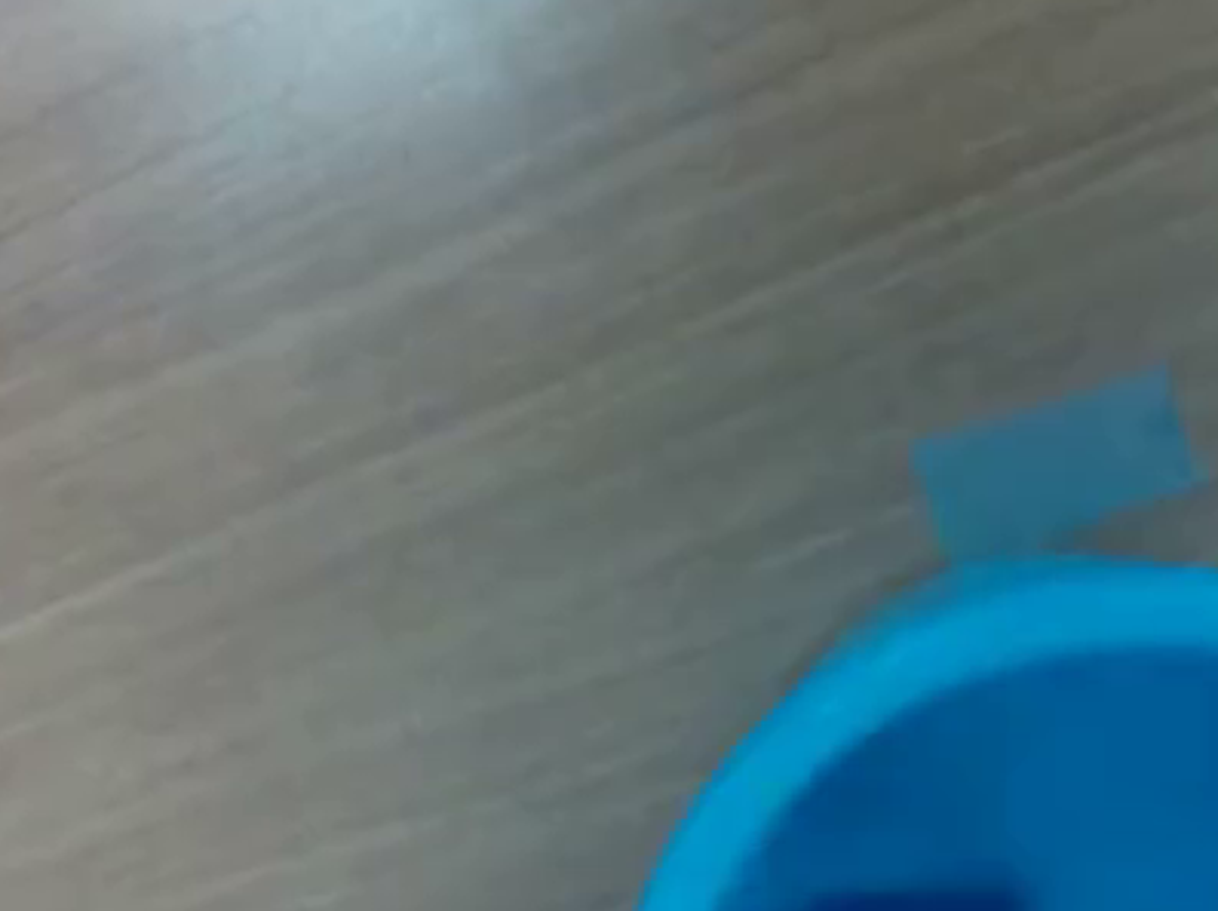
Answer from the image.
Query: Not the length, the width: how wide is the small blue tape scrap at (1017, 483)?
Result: about 0.6 inches
